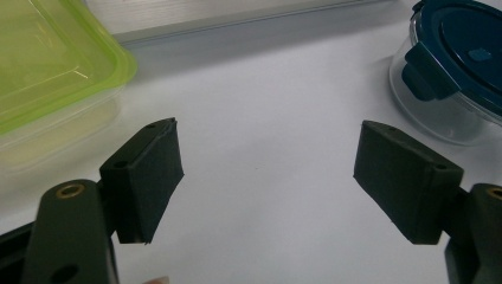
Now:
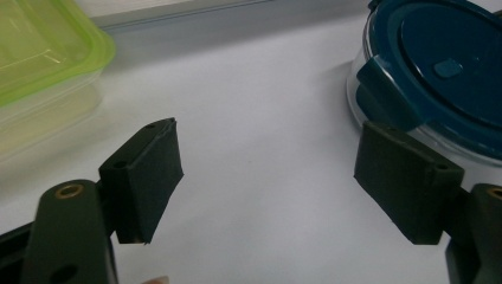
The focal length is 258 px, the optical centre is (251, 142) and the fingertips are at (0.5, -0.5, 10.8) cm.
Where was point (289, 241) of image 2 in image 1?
[290, 244]
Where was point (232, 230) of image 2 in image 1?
[233, 233]
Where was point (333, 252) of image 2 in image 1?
[333, 254]
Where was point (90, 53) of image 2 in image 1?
[115, 70]
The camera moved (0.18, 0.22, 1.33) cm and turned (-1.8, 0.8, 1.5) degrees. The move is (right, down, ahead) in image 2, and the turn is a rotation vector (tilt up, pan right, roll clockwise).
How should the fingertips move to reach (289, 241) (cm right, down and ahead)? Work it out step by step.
In image 1: (290, 244)
Lens distortion: small
With the camera's turn undone = (290, 244) rotated by (1.8, -0.8, -1.5) degrees = (288, 234)
Parallax in y = 234 - 241 = -7 px, too small to triangulate
Depth by eye ≈ 16.2 cm
Right of the camera = (x - centre x) × depth / focal length = (289 - 251) × 16.2 / 258 = 2.4 cm
Down from the camera = (y - centre y) × depth / focal length = (241 - 142) × 16.2 / 258 = 6.2 cm
Offset = (right, down, depth) - fingertips = (2.4, 6.2, 16.2) - (0.5, -0.5, 10.8) = (1.9, 6.7, 5.4) cm
Between the fingers? no
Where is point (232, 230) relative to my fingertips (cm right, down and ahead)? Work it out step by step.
In image 1: (233, 233)
Lens distortion: small
With the camera's turn undone = (233, 233) rotated by (1.8, -0.8, -1.5) degrees = (232, 225)
Parallax in y = 225 - 230 = -5 px, too small to triangulate
Depth by eye ≈ 15.9 cm
Right of the camera = (x - centre x) × depth / focal length = (232 - 251) × 15.9 / 258 = -1.2 cm
Down from the camera = (y - centre y) × depth / focal length = (230 - 142) × 15.9 / 258 = 5.4 cm
Offset = (right, down, depth) - fingertips = (-1.2, 5.4, 15.9) - (0.5, -0.5, 10.8) = (-1.7, 5.9, 5.1) cm
Between the fingers? no
